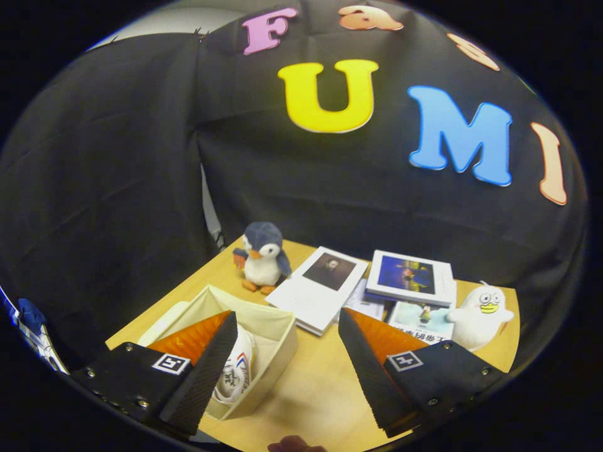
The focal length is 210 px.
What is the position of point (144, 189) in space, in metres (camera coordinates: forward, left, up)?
(0.700, 0.679, 0.195)

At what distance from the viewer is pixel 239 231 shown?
3.458 ft

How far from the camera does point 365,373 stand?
7.7cm

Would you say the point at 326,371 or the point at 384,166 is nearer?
the point at 326,371

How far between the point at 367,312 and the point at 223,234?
934mm

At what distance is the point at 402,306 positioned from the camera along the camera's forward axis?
1.363 ft

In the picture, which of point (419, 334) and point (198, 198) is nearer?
point (419, 334)

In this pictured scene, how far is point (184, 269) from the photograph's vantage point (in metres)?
1.013

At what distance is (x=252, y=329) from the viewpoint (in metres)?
0.398

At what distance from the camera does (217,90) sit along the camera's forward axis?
0.676m

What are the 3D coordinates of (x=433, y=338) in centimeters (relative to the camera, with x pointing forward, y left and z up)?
(31.2, -29.1, -27.2)

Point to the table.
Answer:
(313, 389)

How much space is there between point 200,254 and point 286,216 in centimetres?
62.8

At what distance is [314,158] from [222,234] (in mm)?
756

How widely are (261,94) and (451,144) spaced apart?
27.13 inches

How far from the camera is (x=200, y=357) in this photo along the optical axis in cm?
7.3

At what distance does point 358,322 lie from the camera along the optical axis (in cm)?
12.0

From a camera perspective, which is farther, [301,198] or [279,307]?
[301,198]
